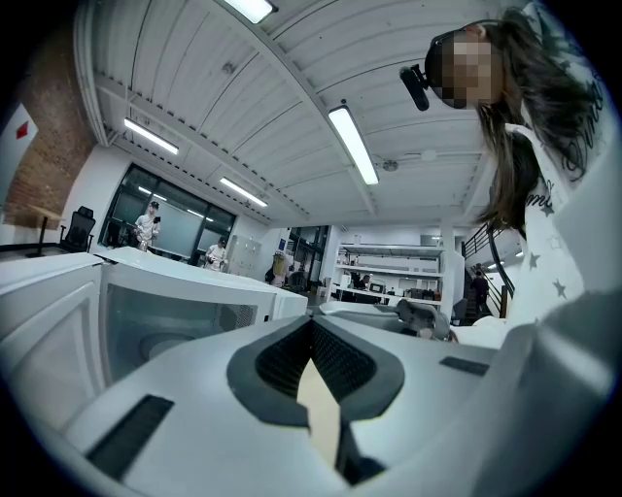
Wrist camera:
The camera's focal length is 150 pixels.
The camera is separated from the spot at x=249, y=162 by 228 centimeters.
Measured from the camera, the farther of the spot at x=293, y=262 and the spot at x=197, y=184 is the spot at x=293, y=262.
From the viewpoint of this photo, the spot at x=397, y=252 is 251 centimeters away.
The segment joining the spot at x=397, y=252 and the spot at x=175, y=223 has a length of 489 centimeters.
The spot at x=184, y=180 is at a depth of 261 centimeters.
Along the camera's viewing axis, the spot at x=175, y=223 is 275 centimeters out.
